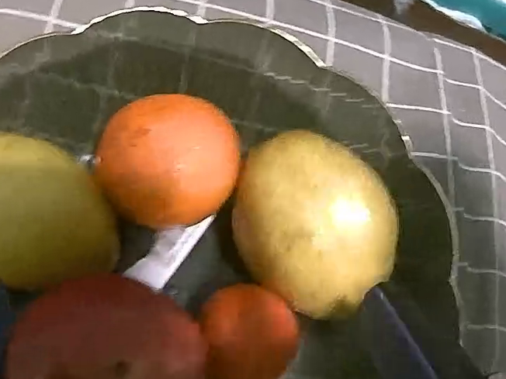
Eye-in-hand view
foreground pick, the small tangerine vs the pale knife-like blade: The small tangerine
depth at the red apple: 13.8 centimeters
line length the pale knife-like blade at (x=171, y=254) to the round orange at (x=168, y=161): 5.7 centimeters
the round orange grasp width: 6.0 centimeters
